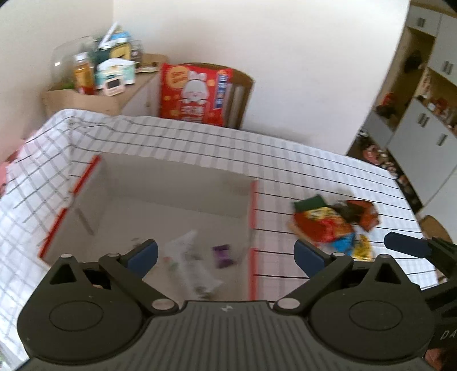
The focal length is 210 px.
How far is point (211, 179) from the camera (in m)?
0.343
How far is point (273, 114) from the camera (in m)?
1.203
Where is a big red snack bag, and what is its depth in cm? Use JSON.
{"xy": [194, 94], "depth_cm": 96.2}
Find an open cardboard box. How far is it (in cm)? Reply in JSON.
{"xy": [177, 182], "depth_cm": 35.4}
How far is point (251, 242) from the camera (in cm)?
26.7
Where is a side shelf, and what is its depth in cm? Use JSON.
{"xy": [94, 97], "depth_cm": 52.8}
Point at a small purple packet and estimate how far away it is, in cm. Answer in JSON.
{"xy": [222, 255], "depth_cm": 34.6}
